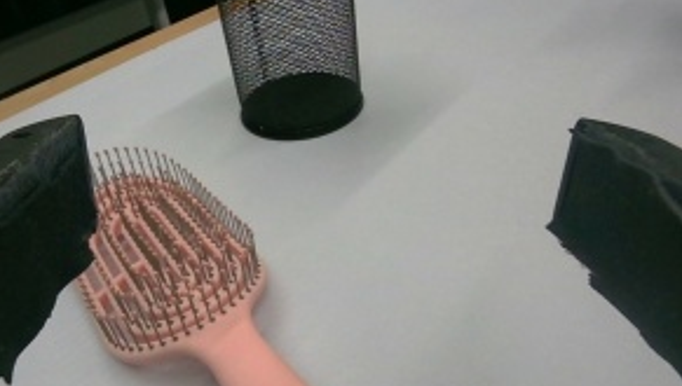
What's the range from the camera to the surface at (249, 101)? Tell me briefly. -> Somewhere near 309 mm.
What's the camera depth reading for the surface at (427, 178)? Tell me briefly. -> Maybe 274 mm.
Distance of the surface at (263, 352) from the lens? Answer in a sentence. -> The camera is 170 mm from the surface at (263, 352).
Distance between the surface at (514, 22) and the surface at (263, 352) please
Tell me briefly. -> 370 mm or so.
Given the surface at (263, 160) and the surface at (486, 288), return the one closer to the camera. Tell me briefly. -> The surface at (486, 288), it seems.
